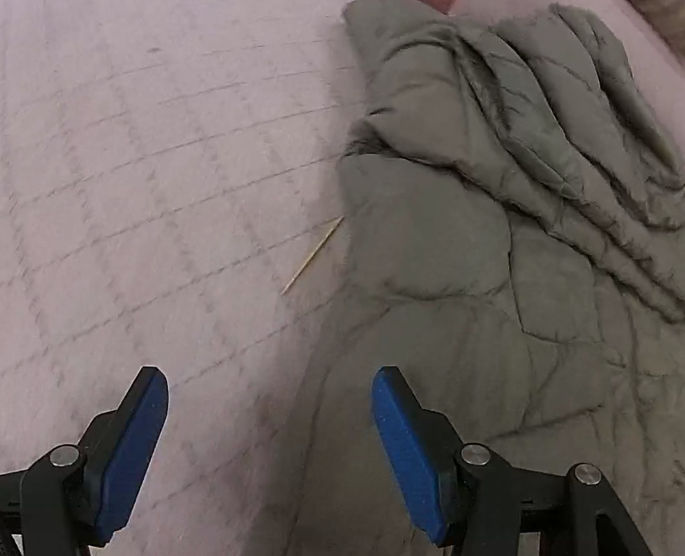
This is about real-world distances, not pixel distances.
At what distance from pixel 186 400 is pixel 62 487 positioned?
0.267 feet

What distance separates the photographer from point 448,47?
23.5 cm

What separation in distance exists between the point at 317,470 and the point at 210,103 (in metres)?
0.190

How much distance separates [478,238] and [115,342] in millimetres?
165

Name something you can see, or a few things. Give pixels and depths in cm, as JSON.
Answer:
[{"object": "thin wooden stick", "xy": [312, 255], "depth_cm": 18.6}, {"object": "olive quilted puffer jacket", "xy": [503, 250], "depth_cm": 19.8}, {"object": "pink quilted bed", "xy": [74, 144], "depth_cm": 15.5}]

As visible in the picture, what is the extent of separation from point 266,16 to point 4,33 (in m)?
0.198

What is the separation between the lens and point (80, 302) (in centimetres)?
13.1

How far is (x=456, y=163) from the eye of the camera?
206 mm

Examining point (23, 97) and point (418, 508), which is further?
point (23, 97)

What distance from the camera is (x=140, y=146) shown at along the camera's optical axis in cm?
17.1

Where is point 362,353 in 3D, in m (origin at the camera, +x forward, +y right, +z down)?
(0.164, 0.009, 0.031)

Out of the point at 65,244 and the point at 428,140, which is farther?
the point at 428,140

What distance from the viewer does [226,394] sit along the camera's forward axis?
0.142m

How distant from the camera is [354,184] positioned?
20.8 centimetres

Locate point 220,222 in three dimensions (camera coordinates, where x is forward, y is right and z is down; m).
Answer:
(0.172, -0.053, -0.025)

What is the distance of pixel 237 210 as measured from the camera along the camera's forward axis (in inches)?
7.02

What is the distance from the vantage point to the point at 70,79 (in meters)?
0.169

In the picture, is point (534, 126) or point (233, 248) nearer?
point (233, 248)
